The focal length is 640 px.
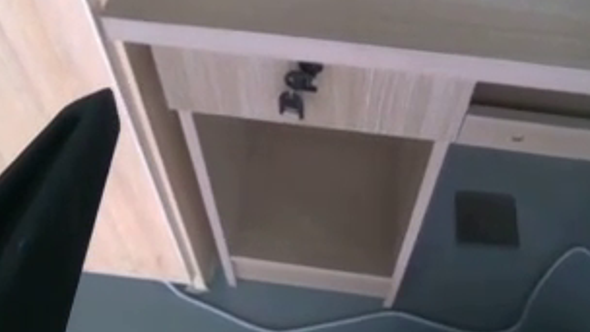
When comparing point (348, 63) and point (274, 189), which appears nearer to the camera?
point (348, 63)

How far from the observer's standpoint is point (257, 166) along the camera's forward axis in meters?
1.114

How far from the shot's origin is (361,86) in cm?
57.2

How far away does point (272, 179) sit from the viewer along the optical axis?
3.622 ft

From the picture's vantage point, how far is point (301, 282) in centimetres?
110.3

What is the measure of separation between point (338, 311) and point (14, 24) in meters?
0.754

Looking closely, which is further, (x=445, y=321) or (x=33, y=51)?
(x=445, y=321)

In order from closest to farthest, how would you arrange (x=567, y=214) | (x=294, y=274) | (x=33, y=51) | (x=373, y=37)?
(x=373, y=37) → (x=33, y=51) → (x=294, y=274) → (x=567, y=214)

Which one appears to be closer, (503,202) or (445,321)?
(445,321)

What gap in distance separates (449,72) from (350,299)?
693 mm

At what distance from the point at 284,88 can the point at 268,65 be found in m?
0.031

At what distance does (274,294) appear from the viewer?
114.2cm

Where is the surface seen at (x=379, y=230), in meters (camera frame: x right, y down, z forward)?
(0.135, 0.105, 1.058)

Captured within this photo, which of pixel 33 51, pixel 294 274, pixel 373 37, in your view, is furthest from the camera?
pixel 294 274

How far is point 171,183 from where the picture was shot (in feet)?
2.600

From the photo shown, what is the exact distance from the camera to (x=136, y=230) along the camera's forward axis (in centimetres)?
88.9

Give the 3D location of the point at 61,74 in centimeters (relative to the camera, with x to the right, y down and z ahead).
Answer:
(-22.0, -8.5, 60.2)

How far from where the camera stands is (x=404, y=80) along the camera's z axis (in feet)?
1.828

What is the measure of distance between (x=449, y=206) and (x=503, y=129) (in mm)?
640

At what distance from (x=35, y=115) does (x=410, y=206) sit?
0.468 meters

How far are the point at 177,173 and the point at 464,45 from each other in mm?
418

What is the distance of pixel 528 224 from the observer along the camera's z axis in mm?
1205

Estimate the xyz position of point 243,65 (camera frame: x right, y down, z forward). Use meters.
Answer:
(-0.046, -0.087, 0.561)
